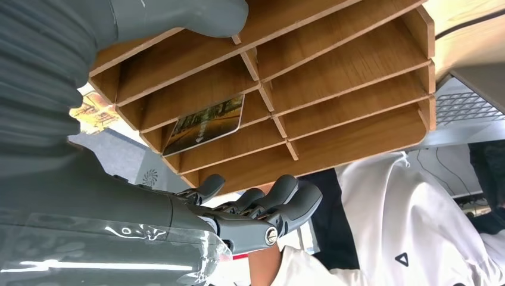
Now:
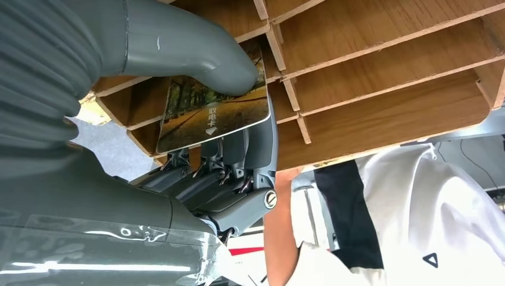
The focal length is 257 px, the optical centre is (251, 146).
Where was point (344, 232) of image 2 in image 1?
[323, 235]
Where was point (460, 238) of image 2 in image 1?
[427, 239]
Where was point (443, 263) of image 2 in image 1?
[413, 261]
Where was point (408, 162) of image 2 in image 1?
[382, 170]
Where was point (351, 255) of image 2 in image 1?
[329, 257]
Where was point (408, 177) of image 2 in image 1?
[382, 183]
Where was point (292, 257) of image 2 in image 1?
[275, 260]
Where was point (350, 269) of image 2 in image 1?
[329, 270]
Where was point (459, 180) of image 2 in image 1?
[427, 185]
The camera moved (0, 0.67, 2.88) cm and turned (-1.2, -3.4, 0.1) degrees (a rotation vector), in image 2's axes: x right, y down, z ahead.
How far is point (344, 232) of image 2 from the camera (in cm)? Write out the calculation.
Match in image 1: (323, 235)
Lens distortion: small
Without the rotation = (323, 235) rotated by (1.2, 3.4, -0.1) degrees = (339, 230)
Disparity in x = 339 - 344 = -5 px, too small to triangulate
Depth by eye ~ 61.7 cm
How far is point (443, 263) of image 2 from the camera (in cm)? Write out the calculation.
Match in image 1: (413, 261)
Lens distortion: small
Without the rotation = (413, 261) rotated by (1.2, 3.4, -0.1) degrees = (434, 259)
Disparity in x = 434 - 443 = -9 px, too small to triangulate
Depth by eye ~ 51.9 cm
